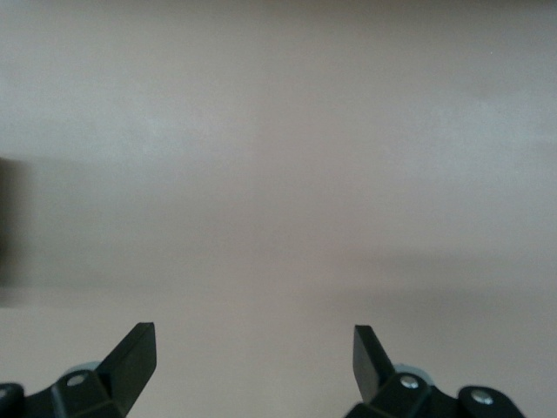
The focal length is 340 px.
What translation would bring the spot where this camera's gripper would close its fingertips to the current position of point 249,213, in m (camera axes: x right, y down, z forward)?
(-0.040, -0.054, 0.386)

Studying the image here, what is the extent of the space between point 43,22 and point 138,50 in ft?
0.502

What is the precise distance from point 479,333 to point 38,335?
0.756m

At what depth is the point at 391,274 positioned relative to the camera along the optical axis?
1.829 feet

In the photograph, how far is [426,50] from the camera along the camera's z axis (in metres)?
0.520

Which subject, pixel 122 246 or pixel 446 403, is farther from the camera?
pixel 122 246

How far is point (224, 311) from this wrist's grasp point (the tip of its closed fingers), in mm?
427

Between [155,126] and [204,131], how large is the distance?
79mm

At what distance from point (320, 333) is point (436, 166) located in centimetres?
33.4

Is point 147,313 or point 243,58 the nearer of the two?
point 243,58

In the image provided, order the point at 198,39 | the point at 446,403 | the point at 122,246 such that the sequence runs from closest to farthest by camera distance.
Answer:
1. the point at 446,403
2. the point at 198,39
3. the point at 122,246

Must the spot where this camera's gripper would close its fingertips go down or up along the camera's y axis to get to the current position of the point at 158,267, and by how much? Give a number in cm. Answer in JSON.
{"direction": "down", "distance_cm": 3.6}

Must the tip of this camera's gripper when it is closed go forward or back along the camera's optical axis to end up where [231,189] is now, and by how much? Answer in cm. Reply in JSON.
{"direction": "forward", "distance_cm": 38.2}

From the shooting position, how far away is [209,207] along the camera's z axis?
549 millimetres

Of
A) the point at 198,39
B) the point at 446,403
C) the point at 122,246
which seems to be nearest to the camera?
the point at 446,403

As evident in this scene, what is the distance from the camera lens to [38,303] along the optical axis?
0.570 meters

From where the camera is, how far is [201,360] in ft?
1.894

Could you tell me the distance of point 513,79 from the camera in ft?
1.715

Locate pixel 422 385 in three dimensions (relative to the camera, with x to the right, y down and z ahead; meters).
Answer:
(0.044, 0.054, 0.103)

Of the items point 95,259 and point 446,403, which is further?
point 95,259

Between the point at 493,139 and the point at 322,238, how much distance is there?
31.4cm

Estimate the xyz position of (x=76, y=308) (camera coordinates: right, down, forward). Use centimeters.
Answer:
(-35.0, 16.8, 57.0)

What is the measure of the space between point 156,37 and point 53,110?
203 millimetres

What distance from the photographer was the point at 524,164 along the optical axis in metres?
0.536

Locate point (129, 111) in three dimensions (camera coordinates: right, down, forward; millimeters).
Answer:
(-242, -157, 535)

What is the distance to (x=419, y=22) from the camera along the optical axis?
51.6cm

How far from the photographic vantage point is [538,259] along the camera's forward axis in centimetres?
55.2
